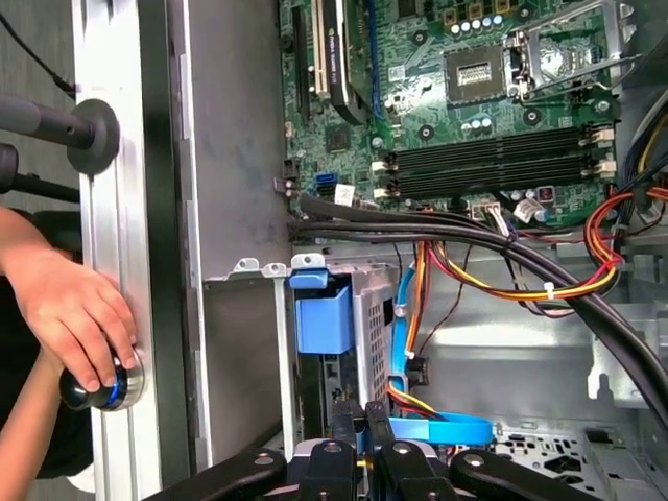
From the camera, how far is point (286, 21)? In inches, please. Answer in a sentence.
The distance from the camera to point (286, 21) is 14.1 inches.

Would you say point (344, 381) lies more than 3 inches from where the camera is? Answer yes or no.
Yes.

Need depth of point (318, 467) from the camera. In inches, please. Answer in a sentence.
Point (318, 467) lies at roughly 4.0 inches from the camera.

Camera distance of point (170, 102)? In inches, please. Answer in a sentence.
Measured from the camera, point (170, 102) is 8.2 inches away.

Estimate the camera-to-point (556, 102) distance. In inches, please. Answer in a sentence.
Relative to the camera, point (556, 102) sits at a depth of 11.3 inches.

